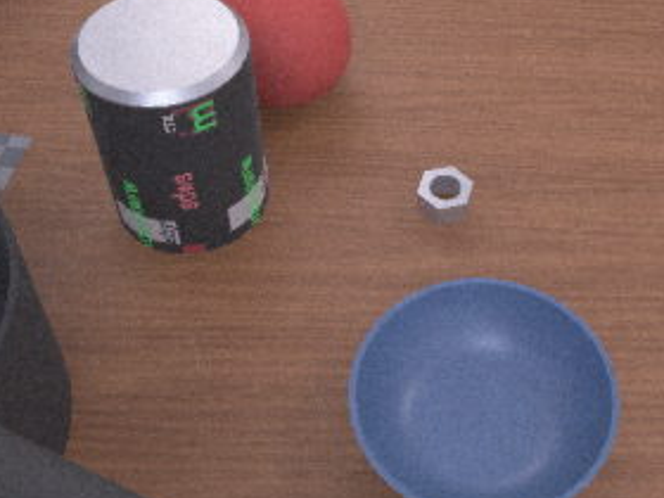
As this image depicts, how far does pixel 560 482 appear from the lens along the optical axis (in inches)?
16.05

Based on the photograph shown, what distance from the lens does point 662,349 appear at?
460mm

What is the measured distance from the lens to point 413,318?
1.479 feet

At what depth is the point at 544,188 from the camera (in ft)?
1.707

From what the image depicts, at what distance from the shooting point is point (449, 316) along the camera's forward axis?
456 mm

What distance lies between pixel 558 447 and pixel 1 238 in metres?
0.244

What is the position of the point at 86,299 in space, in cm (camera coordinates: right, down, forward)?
(-11.2, 2.3, 49.2)

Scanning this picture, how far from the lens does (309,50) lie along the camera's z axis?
512 mm

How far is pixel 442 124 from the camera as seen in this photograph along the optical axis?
55.0 cm

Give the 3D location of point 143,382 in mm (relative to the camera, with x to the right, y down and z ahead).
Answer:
(-81, 58, 464)

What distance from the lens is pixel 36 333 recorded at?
404 mm

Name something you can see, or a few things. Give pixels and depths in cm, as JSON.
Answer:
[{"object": "bowl", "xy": [484, 401], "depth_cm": 44.5}, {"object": "nut", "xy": [444, 207], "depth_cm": 49.8}]
